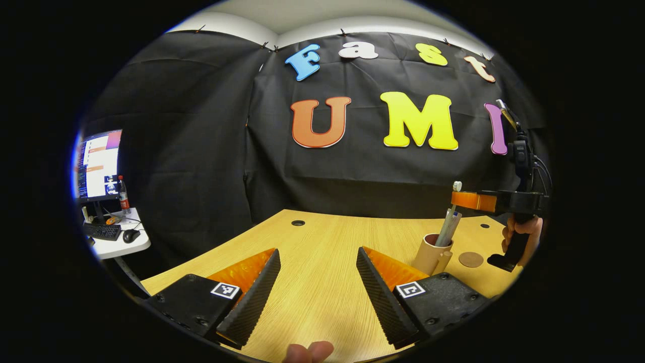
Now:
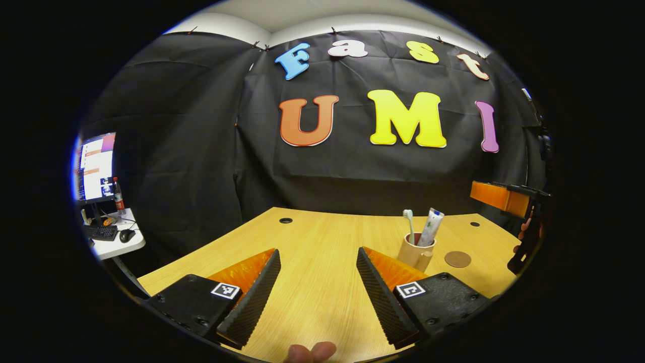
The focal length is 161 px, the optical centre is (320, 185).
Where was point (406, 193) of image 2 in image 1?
[420, 195]
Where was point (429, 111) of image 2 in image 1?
[441, 113]
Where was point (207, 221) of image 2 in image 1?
[215, 222]
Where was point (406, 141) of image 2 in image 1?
[419, 143]
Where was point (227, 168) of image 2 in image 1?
[237, 168]
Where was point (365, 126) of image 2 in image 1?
[378, 128]
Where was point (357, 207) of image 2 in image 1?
[370, 210]
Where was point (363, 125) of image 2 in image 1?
[376, 127]
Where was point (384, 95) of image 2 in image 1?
[397, 97]
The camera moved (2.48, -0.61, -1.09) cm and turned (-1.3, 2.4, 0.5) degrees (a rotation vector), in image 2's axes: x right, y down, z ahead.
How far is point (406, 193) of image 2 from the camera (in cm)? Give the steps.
Same point in image 1: (420, 195)
Lens distortion: too large to triangulate
Estimated depth ≈ 60.6 cm
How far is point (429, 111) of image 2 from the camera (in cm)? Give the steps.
Same point in image 1: (441, 113)
Lens distortion: too large to triangulate
Estimated depth ≈ 51.0 cm
